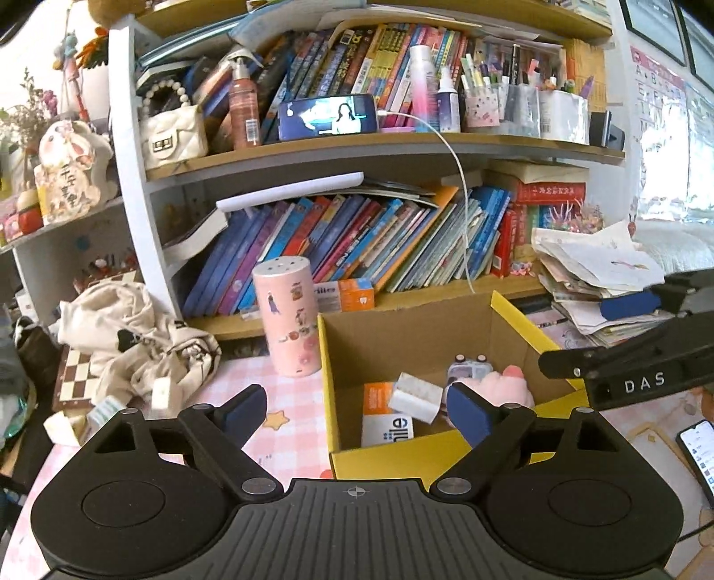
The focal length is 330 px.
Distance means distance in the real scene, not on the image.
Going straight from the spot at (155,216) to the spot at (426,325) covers 0.470 m.
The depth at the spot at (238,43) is 0.363 m.
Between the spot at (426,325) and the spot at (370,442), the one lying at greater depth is the spot at (426,325).
